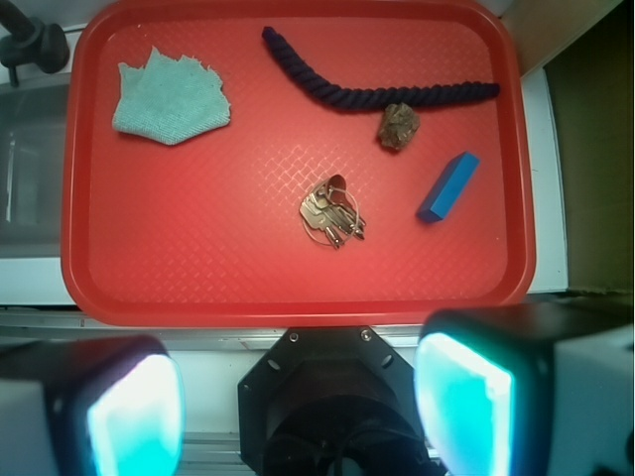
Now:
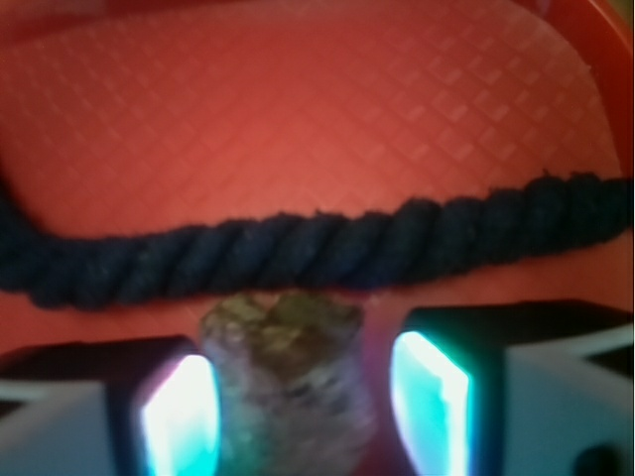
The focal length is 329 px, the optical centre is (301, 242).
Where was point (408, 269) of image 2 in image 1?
[435, 101]
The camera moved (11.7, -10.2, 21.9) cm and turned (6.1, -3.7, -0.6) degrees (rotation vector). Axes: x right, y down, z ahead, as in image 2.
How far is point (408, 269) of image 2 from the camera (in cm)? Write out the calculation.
Match in image 1: (435, 101)
Lens distortion: small
With the camera's turn undone = (435, 101) rotated by (-6.1, 3.7, 0.6) degrees = (456, 139)
Disparity in y = 139 − 269 = -130 px
Pixels from centre = 139 − 242 = -103 px
Depth = (focal length × move down − pixels from centre × move ahead) / disparity = (329 × (-10.2) − (-103) × 21.9) / (-130) = (-3355.8 − (-2255.7)) / (-130) = -1100.1 / (-130) = 8.5 cm
